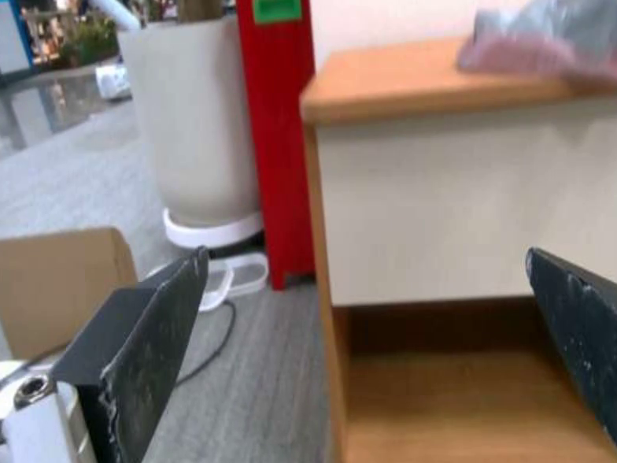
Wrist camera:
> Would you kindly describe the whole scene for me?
A gripper with two dark fingers is facing a wooden cabinet that has a white front panel above an open compartment. To the left, a large pale planter stands on a grey floor beside a narrow red object, with a brown cardboard box nearer the camera. Something crumpled in pink and grey rests on top of the cabinet.
> The point at (241,112) is how far from the camera? Report lengths in cm.
99.1 centimetres
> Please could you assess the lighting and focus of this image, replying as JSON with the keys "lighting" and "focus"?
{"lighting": "bright enough to see the scene clearly", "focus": "somewhat soft, with a blurry background"}
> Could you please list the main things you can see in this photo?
I can see a wooden cabinet with a white drawer front, a large pale planter, a red upright piece with a green patch, a cardboard box, a dark cable, some crumpled material and two dark gripper fingers.
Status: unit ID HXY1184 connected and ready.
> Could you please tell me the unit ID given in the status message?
The unit ID given is HXY1184.
> What's the depth of the point @ (589,26) in this frame? Report lengths in cm.
28.2 centimetres
